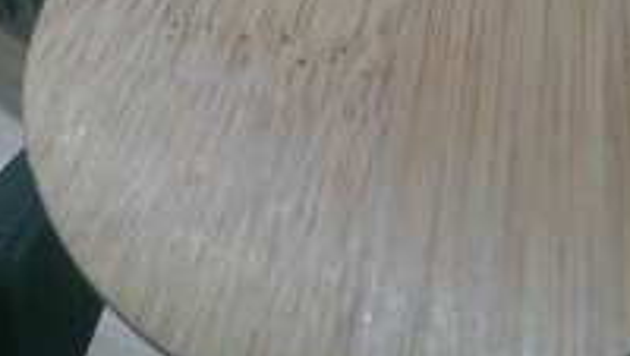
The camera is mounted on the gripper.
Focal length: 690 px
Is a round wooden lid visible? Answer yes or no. Yes
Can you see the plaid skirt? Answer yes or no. No
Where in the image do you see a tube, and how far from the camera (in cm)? I can't find the tube in this picture.
